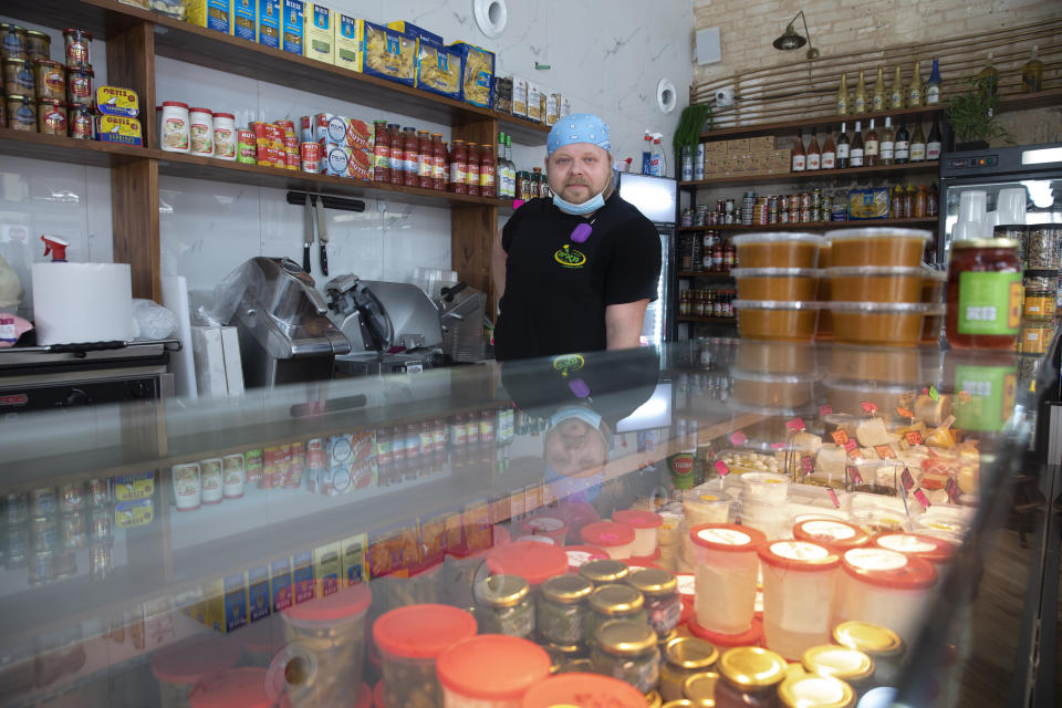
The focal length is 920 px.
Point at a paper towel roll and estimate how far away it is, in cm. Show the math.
Location: (82, 302)
Endpoints: (33, 302), (132, 303)
Span in pixels = sqrt((132 - 33)^2 + (303 - 302)^2) = 99 px
True span: about 22.5 cm
Depth = focal length * true span / span in pixels = 920 * 22.5 / 99 = 209.1 cm
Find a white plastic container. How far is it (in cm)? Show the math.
Location: (798, 595)
Endpoints: (794, 659), (800, 541)
Span in pixels = sqrt((800 - 794)^2 + (659 - 541)^2) = 118 px
True span: about 12.5 cm
Depth = focal length * true span / span in pixels = 920 * 12.5 / 118 = 97.5 cm
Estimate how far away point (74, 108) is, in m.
2.337
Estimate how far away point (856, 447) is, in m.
1.284
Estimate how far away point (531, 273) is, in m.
2.249
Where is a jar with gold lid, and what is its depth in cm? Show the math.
Location: (627, 653)
Endpoints: (597, 627), (658, 680)
Span in pixels = sqrt((658 - 597)^2 + (680 - 627)^2) = 81 px
True span: about 7.1 cm
Depth = focal length * true span / span in pixels = 920 * 7.1 / 81 = 80.6 cm
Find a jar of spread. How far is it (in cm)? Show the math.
Location: (984, 294)
Endpoints: (981, 347), (986, 239)
Span in pixels = sqrt((986 - 981)^2 + (347 - 239)^2) = 108 px
True span: about 13.8 cm
Depth = focal length * true span / span in pixels = 920 * 13.8 / 108 = 117.6 cm
